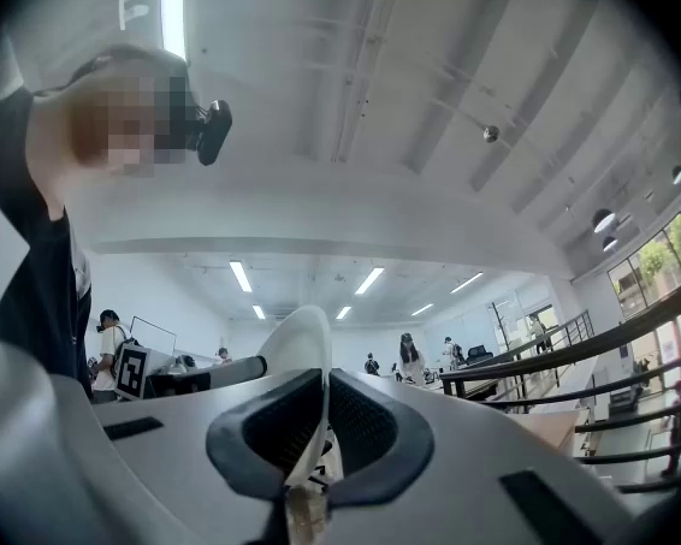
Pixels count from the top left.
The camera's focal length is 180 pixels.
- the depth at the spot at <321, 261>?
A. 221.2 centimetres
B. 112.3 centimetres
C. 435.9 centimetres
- C.
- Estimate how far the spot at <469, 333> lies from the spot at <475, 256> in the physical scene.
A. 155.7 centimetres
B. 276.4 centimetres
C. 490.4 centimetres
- C.
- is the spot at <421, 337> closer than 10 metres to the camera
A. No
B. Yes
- B.
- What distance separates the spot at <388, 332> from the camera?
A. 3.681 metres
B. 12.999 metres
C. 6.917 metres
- C.
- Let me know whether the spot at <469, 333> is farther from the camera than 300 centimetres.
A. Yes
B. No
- A.
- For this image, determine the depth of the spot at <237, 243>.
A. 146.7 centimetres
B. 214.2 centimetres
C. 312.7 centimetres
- A.
